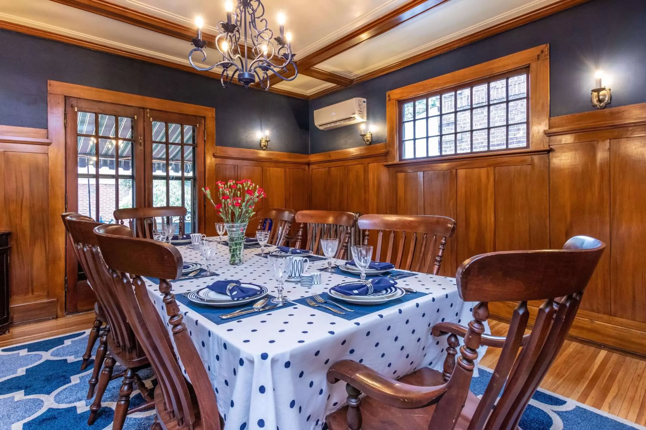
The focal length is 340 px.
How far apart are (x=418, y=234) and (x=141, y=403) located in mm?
2895

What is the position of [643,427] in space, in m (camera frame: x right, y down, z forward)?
(1.48, 0.99, 1.58)

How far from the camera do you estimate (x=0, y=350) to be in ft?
7.90

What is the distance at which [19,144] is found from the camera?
2.90 metres

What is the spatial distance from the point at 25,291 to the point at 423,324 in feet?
11.3

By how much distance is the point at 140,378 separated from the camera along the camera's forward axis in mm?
1655

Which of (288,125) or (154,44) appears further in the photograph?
(288,125)

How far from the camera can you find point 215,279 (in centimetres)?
142

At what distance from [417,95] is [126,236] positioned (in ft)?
11.1

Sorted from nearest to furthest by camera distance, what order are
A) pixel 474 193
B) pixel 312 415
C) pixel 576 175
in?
pixel 312 415
pixel 576 175
pixel 474 193

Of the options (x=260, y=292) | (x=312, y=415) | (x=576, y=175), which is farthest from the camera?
(x=576, y=175)

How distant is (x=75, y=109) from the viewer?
320 centimetres

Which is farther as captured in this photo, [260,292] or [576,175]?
[576,175]

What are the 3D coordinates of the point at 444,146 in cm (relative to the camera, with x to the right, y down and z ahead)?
(127, -72, 357)

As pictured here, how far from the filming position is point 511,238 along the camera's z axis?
2.98m

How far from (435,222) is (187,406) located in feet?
4.29

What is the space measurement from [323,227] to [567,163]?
1.98 m

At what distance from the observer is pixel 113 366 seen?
4.99 ft

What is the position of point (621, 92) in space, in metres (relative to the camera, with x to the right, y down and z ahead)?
(2.10, -0.86, 2.41)

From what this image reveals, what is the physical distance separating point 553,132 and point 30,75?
4.40 metres

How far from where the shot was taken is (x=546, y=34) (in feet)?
9.05

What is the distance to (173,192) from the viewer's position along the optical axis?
380cm

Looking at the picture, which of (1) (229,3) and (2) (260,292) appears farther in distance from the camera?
(1) (229,3)
